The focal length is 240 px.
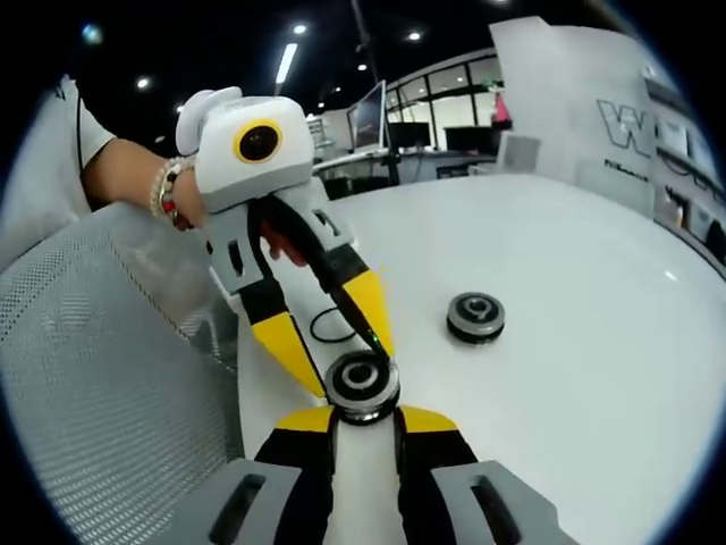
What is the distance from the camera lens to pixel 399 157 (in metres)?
0.770

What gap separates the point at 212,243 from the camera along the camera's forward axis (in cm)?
12.0

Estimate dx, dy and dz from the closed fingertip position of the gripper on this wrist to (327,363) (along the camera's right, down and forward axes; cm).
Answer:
(-3.1, -1.1, 3.1)

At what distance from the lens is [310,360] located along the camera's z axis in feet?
0.383

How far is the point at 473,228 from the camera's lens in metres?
0.319

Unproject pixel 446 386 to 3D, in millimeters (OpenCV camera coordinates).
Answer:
(47, 57, 128)

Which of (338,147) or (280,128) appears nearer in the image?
(280,128)

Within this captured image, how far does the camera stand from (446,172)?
189.7 centimetres

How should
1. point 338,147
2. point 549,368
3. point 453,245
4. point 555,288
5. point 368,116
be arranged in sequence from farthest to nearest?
point 338,147 → point 368,116 → point 453,245 → point 555,288 → point 549,368

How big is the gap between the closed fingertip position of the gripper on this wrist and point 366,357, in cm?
2.5

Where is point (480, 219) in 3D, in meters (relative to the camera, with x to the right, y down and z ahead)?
(0.187, -0.115, 0.348)

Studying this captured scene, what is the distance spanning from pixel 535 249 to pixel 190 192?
0.364m

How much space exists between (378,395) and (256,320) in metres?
0.072

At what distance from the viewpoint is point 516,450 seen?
0.083 meters

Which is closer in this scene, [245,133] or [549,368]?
[245,133]

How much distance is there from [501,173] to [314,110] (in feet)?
14.047

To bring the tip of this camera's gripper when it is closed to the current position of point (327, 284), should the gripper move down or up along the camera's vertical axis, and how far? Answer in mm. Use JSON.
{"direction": "up", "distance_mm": 65}

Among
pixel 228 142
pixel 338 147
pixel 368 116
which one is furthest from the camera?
pixel 338 147

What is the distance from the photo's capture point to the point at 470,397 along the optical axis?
117 mm

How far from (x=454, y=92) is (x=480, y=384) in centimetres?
407.0

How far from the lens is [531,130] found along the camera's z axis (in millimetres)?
1391

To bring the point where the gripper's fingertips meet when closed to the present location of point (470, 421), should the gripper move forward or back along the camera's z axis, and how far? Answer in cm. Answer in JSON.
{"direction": "back", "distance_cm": 2.0}

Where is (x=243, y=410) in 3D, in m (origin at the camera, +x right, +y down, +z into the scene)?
(-0.081, 0.079, 0.128)

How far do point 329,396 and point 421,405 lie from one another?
2.01 inches

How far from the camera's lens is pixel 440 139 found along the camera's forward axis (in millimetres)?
3280

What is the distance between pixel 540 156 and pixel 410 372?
6.552 feet

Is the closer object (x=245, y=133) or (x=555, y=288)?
(x=245, y=133)
